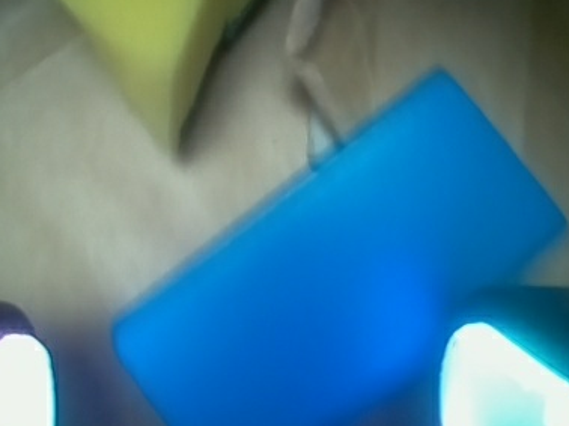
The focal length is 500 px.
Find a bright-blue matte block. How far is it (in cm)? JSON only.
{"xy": [306, 315], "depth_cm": 8.4}
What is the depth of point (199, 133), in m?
0.096
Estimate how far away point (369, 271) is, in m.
0.084
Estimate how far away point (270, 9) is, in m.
0.098
